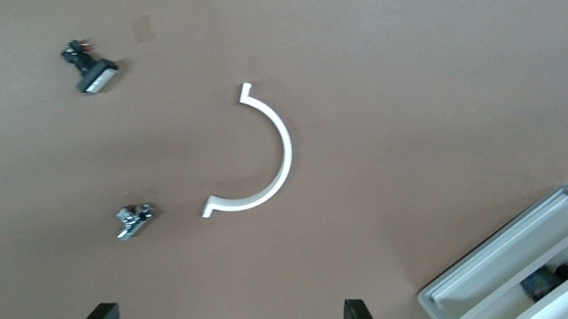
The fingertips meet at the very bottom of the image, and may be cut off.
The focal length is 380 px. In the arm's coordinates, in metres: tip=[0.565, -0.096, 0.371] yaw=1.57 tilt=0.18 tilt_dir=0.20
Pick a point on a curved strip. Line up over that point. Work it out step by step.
Curved strip: pixel (218, 204)
Spot straight below the gripper: (240, 140)
Gap right in the picture: about -0.032 m
Gap up in the picture: about -0.089 m
Picture right, in the arm's axes = (cos(yaw), sin(yaw)) = (cos(1.57), sin(1.57)) = (0.001, 1.000)
Picture up, in the arm's axes = (-sin(yaw), cos(yaw)) = (-1.000, 0.001)
Move = gap right * picture right + gap up * picture up = -0.032 * (0.001, 1.000) + (-0.089) * (-1.000, 0.001) = (0.089, -0.032) m
Goal = tip + move = (0.565, -0.096) + (0.089, -0.032) = (0.654, -0.128) m
Length of the move = sqrt(0.089^2 + (-0.032)^2) = 0.095 m
Lined up before moving (within 0.02 m)? 0.095 >= 0.02, so no
